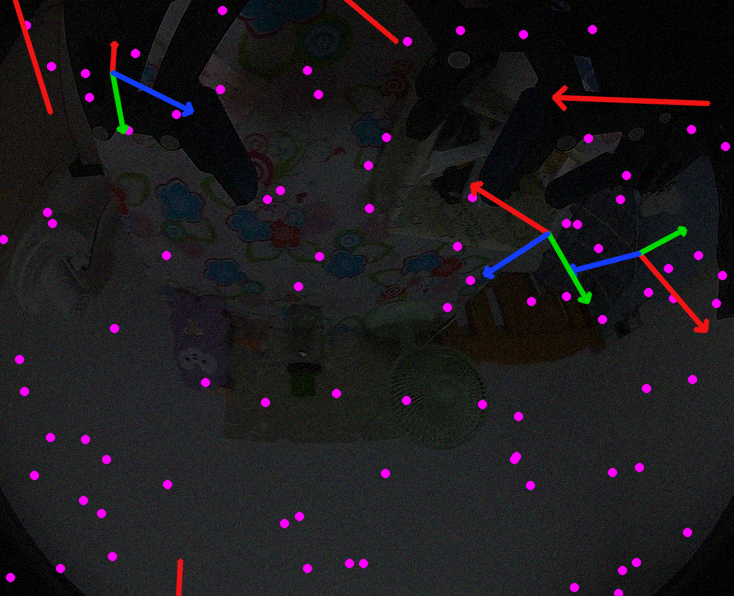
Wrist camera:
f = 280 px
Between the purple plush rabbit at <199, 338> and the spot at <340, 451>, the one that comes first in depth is the purple plush rabbit at <199, 338>.
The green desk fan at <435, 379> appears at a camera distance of 19 inches.
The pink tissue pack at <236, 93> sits 8 inches from the camera.
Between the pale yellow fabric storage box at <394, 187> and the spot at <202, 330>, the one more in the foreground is the pale yellow fabric storage box at <394, 187>.
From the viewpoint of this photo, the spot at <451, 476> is 23 inches away.
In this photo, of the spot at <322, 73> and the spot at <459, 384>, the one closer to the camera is the spot at <322, 73>.
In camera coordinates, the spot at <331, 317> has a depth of 26 inches.
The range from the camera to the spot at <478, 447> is 26 inches.
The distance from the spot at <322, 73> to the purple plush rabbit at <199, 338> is 20 inches.
